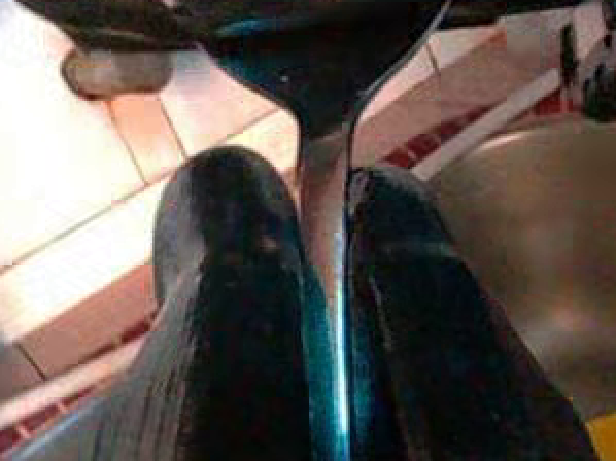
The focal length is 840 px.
Q: how about the spoon at (x=330, y=114), is it farther than 50 mm from the camera
Answer yes or no.
A: yes
Q: Checking: how far is the surface at (x=425, y=120) from my camera right now? Answer in millimetres.
A: 513 mm
Q: Check if the surface at (x=528, y=93) is closer to camera than the surface at (x=340, y=97). Answer yes or no.
A: no
Q: Guess how far the surface at (x=285, y=377) is from the lens. Answer in millimetres.
A: 63 mm
Q: Give me the range from the camera to the surface at (x=345, y=303). Answer in millimetres.
A: 84 mm
Q: Depth estimate for the surface at (x=308, y=159), please. Answer in millimetres.
A: 97 mm
